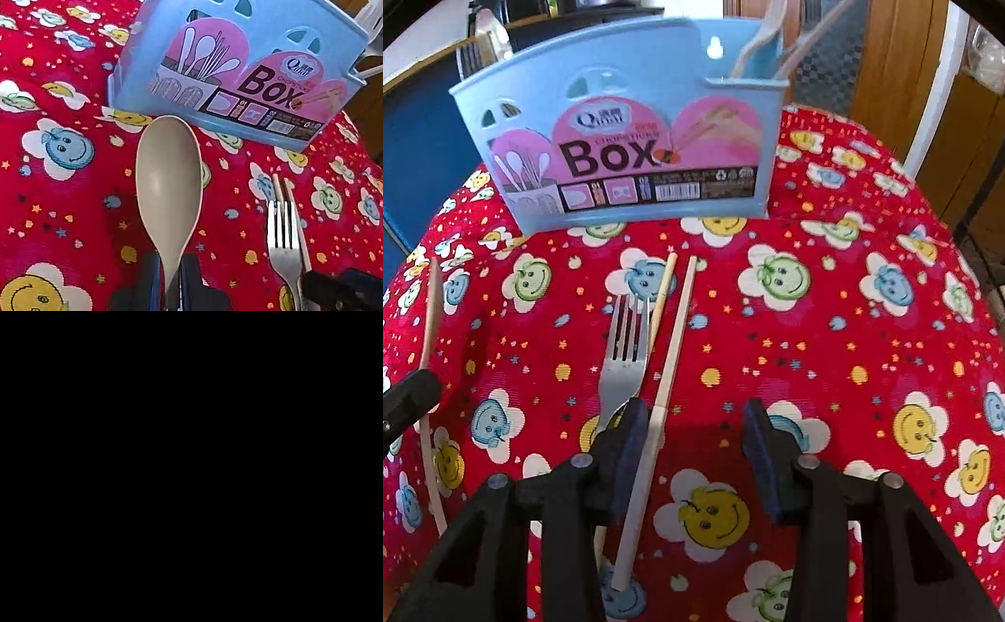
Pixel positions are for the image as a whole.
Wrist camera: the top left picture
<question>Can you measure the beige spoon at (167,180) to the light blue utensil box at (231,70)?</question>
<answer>10.6 centimetres</answer>
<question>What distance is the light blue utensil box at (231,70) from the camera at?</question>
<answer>20.8 centimetres</answer>
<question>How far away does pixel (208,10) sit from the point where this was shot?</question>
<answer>17.7 centimetres</answer>
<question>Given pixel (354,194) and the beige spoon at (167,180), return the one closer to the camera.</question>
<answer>the beige spoon at (167,180)</answer>
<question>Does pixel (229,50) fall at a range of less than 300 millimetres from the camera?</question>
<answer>yep</answer>
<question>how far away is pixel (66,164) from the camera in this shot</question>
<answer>16.1 centimetres</answer>
